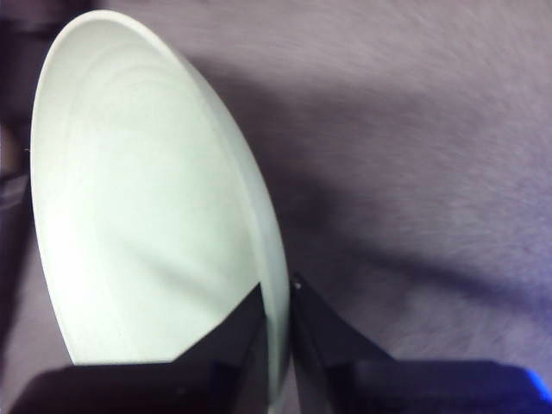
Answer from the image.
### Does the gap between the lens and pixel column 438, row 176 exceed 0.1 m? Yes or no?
Yes.

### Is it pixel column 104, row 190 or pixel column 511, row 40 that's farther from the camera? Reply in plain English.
Pixel column 104, row 190 is more distant.

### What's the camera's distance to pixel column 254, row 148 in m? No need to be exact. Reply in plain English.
The camera is 0.21 m from pixel column 254, row 148.

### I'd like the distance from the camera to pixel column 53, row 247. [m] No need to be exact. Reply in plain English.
Roughly 0.24 m.

